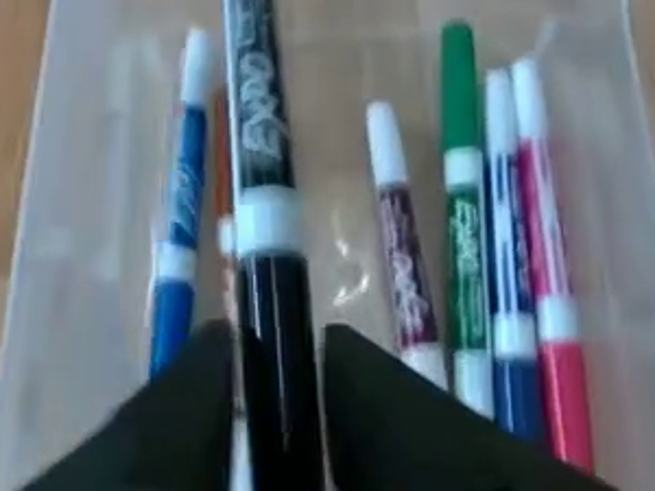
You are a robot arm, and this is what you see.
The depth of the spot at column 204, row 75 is 0.229 m.
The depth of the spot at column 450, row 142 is 0.217 m.
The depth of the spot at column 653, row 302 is 0.215 m.
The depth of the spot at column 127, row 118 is 0.237 m.
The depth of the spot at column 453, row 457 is 0.068 m.
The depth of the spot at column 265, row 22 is 0.126 m.
